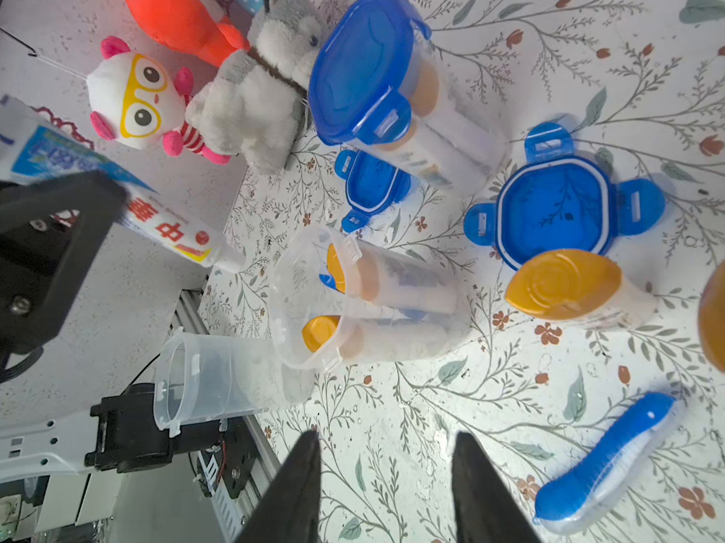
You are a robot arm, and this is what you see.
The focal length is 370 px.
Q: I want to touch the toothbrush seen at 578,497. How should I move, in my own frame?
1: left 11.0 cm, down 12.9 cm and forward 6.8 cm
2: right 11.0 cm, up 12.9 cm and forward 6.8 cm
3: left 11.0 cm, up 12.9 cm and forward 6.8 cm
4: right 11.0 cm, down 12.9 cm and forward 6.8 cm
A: 4: right 11.0 cm, down 12.9 cm and forward 6.8 cm
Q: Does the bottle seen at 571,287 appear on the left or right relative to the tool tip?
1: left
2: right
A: 2: right
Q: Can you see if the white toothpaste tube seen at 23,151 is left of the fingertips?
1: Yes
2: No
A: 1: Yes
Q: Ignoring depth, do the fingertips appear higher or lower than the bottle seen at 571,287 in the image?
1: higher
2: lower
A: 2: lower
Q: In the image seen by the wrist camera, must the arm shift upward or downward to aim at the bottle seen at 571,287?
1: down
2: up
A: 2: up
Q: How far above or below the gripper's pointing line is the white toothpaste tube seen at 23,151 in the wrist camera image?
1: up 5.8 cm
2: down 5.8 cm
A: 1: up 5.8 cm
